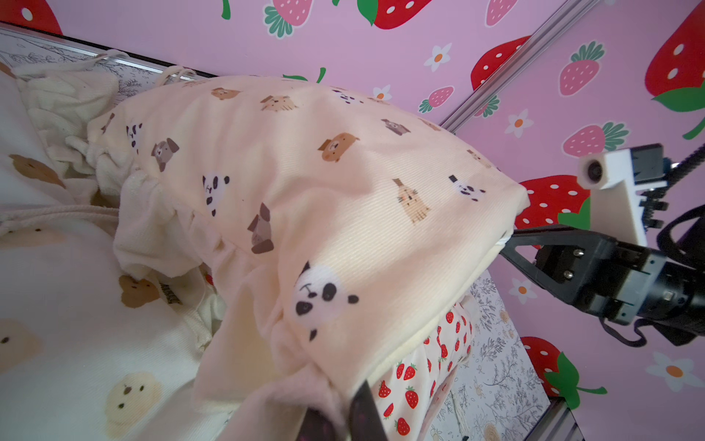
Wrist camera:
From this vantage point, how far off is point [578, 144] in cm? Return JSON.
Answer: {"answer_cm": 53.2}
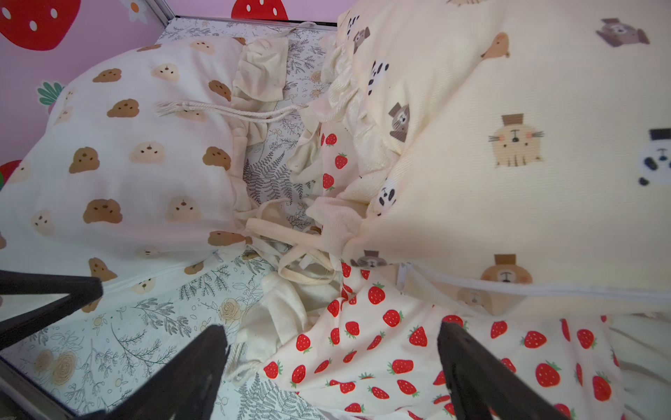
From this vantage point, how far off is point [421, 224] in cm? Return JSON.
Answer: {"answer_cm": 15.9}
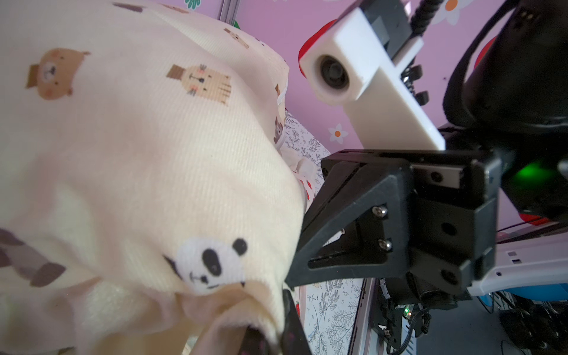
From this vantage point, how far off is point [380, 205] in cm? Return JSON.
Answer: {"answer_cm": 9.4}
